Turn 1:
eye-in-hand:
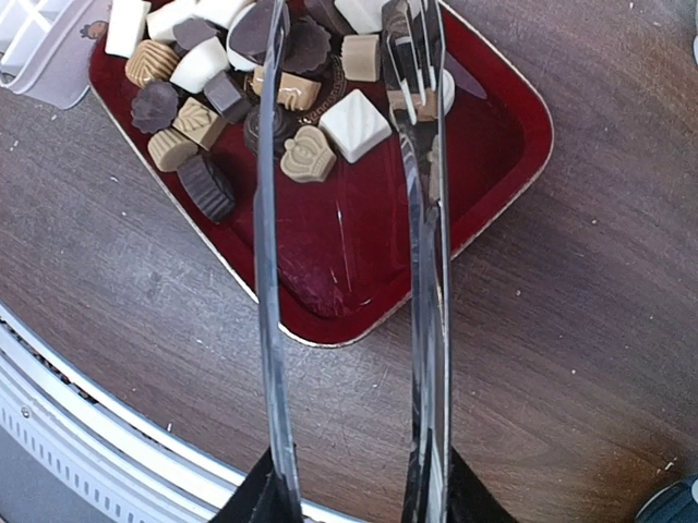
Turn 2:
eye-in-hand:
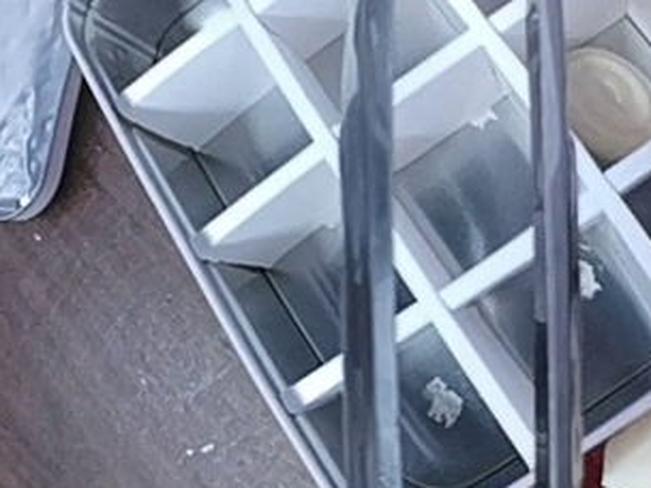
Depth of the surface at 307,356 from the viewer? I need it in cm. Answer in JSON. {"estimate_cm": 20.7}
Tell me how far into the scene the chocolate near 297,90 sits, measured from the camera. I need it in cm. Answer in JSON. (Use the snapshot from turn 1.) {"estimate_cm": 16.1}
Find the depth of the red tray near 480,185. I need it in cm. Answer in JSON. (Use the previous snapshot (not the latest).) {"estimate_cm": 17.6}
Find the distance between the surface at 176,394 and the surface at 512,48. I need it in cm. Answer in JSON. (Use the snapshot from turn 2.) {"estimate_cm": 15.2}
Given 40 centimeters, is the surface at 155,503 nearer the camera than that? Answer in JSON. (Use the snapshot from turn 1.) {"estimate": true}
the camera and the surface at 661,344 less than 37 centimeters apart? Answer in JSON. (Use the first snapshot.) {"estimate": true}
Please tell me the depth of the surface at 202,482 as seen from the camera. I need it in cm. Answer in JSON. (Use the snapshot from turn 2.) {"estimate_cm": 23.0}
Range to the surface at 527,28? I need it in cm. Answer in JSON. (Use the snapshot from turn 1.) {"estimate_cm": 16.9}
